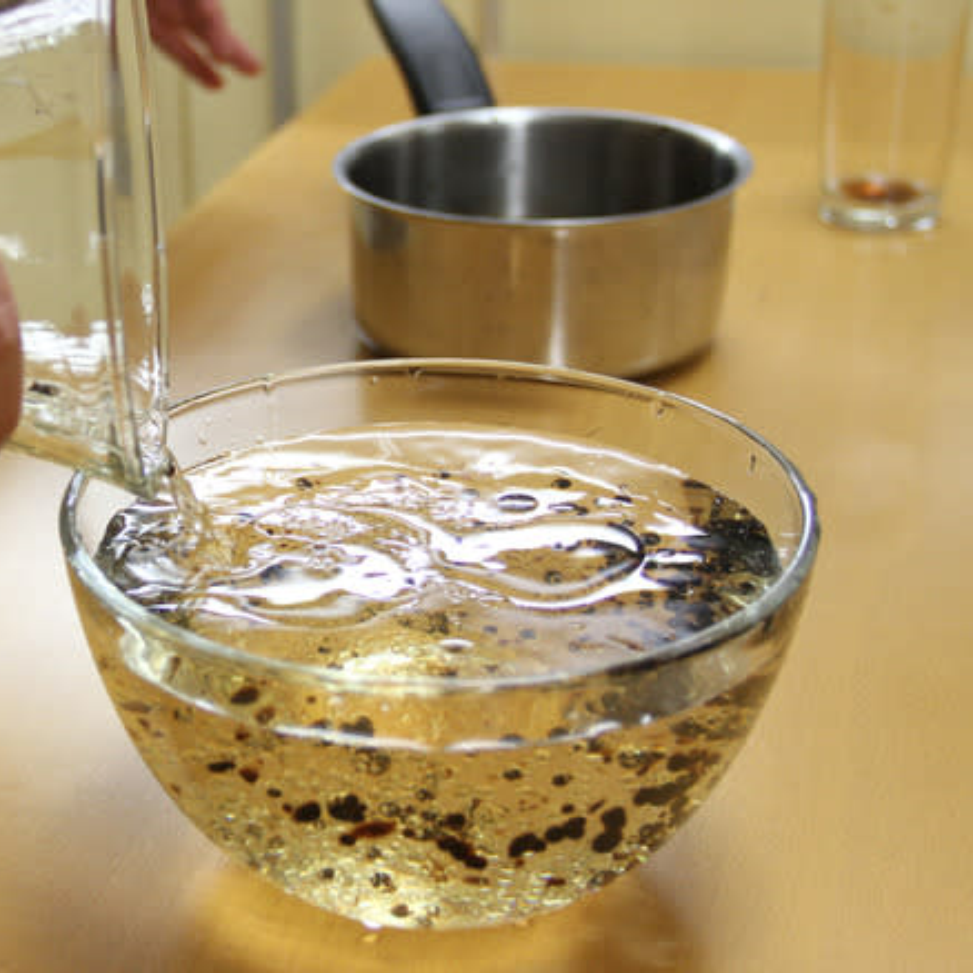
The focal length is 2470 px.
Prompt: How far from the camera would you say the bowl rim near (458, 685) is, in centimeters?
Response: The camera is 62.4 cm from the bowl rim near (458, 685).

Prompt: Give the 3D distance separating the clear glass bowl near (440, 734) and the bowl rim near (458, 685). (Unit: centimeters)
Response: Somewhere around 1.8 cm.

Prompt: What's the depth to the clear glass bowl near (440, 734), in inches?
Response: 25.0 in.

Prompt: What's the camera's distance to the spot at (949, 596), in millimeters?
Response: It's roughly 873 mm from the lens.

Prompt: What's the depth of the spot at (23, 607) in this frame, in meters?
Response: 0.902 m.

